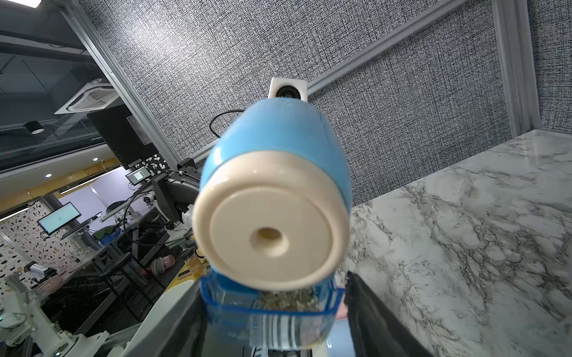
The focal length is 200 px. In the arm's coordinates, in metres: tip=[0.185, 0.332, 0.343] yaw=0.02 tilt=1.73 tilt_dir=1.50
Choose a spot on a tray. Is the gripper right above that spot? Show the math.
Tray: pixel (270, 321)
Going straight down, the gripper lands: below the image
Offset right in the image ≈ -0.003 m
Offset up in the image ≈ -0.016 m (as if seen from straight overhead; perspective puts the point's pixel above the landing spot)
Image right, in the arm's axes = (cos(yaw), sin(yaw)) = (cos(0.02), sin(0.02)) = (1.000, 0.020)
Image up, in the arm's axes = (-sin(yaw), cos(yaw)) = (-0.020, 1.000)
Move = offset right × image right + offset up × image up = -0.003 × (1.000, 0.020) + (-0.016) × (-0.020, 1.000) = (-0.003, -0.016) m
New position = tip + move = (0.185, 0.332) + (-0.003, -0.016) = (0.182, 0.316) m
Distance to move = √((-0.003)² + (-0.016)²) = 0.016 m
Lined up (within 0.02 m)? 0.016 < 0.02, so yes
